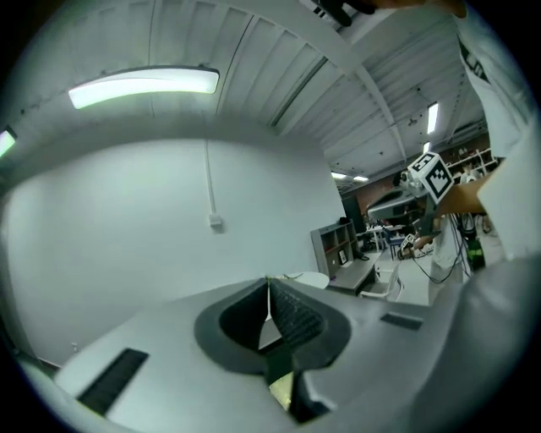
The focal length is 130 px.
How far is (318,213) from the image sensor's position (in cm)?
153.9

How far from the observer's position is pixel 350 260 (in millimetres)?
1544

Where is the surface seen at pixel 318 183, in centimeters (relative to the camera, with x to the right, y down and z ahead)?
(68.3, -44.8, 168.6)

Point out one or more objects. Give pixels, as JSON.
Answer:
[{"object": "fluorescent strip light", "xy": [144, 85]}]

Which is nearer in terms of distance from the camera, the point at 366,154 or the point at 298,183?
the point at 298,183

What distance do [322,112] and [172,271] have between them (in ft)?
7.985

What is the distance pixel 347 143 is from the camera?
2193 mm

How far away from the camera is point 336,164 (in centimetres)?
310.9

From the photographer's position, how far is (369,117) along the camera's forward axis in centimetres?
144.5

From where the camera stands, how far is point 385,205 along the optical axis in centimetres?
19.6

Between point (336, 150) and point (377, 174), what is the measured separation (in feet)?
10.629

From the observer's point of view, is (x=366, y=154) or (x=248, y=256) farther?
(x=366, y=154)

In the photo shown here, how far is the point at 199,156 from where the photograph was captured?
97.9 cm

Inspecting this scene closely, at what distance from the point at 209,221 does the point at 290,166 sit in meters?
1.121

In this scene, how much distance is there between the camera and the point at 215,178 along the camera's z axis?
101.2 cm

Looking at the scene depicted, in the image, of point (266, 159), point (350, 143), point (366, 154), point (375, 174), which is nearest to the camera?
point (266, 159)

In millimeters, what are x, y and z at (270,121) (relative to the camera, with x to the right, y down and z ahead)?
(10, -1244, 1447)

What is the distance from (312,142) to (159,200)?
2.210m
